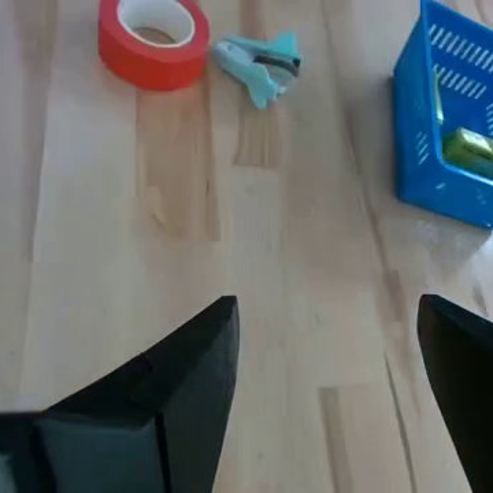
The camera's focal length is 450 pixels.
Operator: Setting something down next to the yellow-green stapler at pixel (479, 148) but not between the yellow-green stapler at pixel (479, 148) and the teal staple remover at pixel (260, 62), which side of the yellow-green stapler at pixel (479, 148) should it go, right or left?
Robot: Right.
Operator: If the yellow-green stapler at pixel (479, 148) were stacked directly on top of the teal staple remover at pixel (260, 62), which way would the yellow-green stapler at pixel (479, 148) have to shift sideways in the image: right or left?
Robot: Left.
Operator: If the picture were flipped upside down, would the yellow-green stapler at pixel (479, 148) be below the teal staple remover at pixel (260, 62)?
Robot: No.
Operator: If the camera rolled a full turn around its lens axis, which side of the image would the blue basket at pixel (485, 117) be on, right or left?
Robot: Right.
